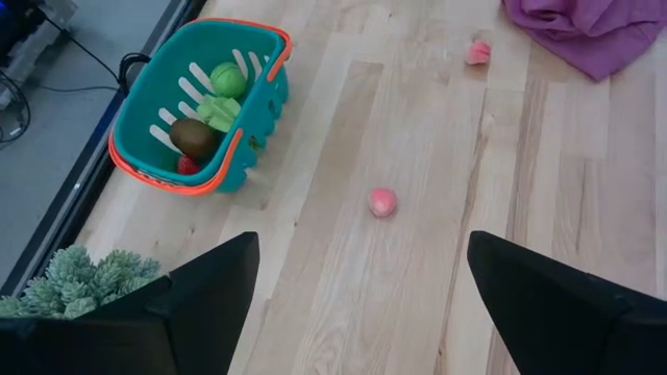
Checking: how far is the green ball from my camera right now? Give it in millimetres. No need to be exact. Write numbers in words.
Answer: four hundred sixty-seven millimetres
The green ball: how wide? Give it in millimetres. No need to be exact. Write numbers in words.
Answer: forty-four millimetres
